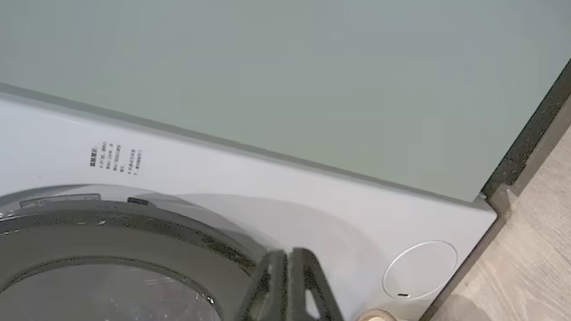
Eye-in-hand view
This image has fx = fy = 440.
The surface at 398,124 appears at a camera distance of 47.0 cm.
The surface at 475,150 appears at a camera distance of 50.8 cm.
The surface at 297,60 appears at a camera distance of 41.5 cm.
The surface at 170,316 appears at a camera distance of 57.4 cm.
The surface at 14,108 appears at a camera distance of 38.4 cm.
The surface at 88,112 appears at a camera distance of 40.3 cm.
